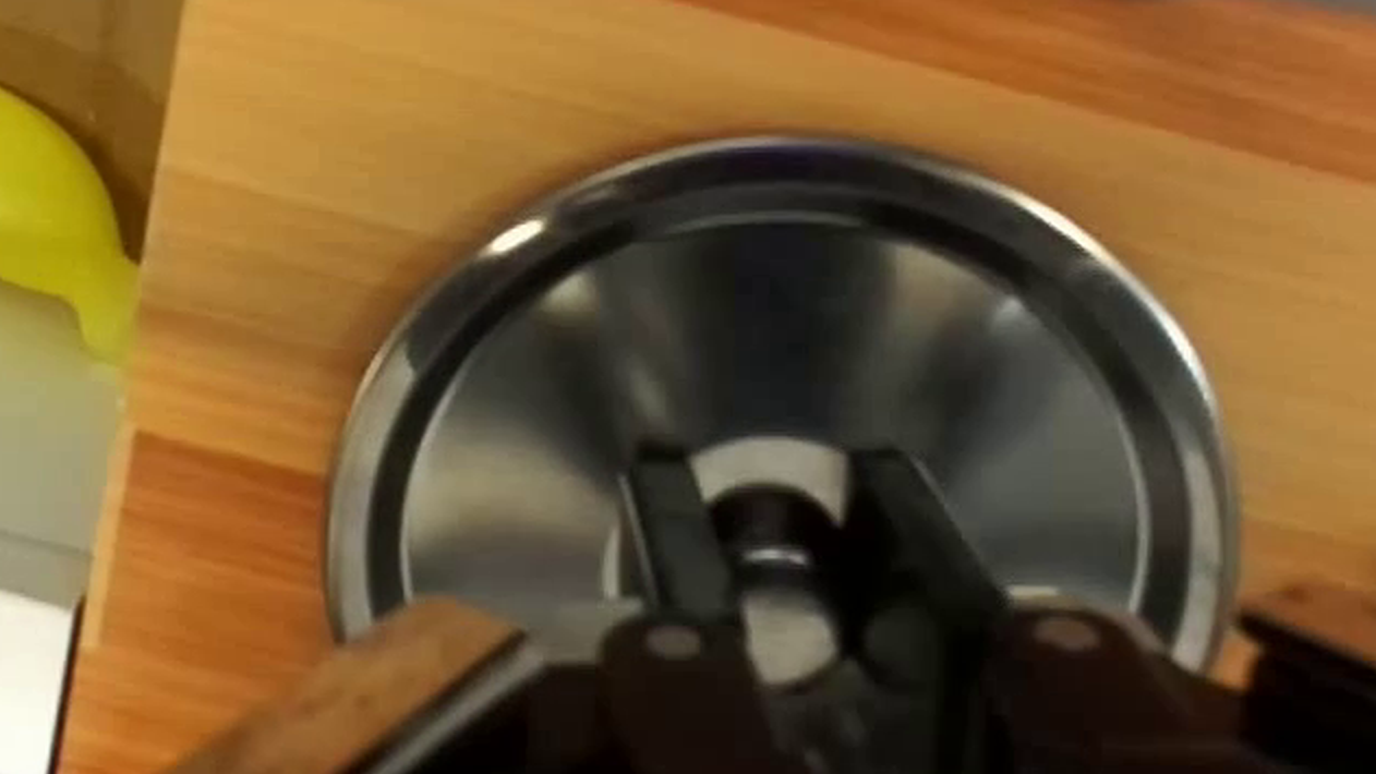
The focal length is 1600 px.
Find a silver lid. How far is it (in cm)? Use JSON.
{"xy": [773, 304], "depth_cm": 16.7}
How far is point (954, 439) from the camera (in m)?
0.171
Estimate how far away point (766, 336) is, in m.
0.168
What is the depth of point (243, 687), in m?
0.194
